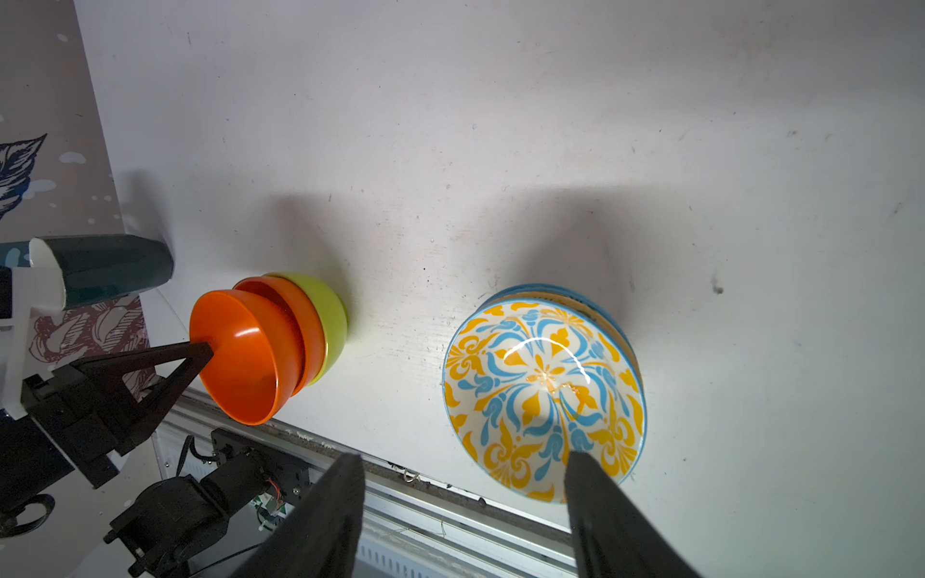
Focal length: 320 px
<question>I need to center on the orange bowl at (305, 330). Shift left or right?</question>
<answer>left</answer>
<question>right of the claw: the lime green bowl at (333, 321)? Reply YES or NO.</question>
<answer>NO</answer>
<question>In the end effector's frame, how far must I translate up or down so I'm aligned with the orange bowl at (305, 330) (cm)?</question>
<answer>down: 7 cm</answer>
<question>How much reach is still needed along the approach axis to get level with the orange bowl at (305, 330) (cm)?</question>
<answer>17 cm</answer>
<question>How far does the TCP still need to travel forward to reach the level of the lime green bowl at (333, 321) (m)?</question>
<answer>0.20 m</answer>
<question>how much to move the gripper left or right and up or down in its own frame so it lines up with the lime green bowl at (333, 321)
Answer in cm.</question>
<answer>left: 13 cm, down: 8 cm</answer>
